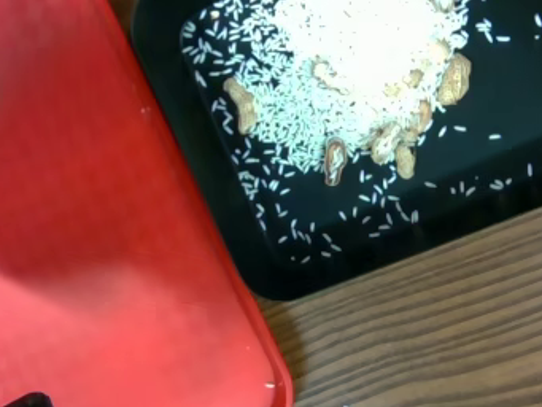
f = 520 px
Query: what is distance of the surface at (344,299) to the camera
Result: Looks like 317 mm.
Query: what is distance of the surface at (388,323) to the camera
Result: Looks like 311 mm.
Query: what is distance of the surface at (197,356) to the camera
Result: Looks like 347 mm.
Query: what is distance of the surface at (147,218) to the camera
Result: Looks like 343 mm.
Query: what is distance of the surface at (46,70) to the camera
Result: Looks like 348 mm.
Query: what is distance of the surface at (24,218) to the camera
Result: Looks like 367 mm.
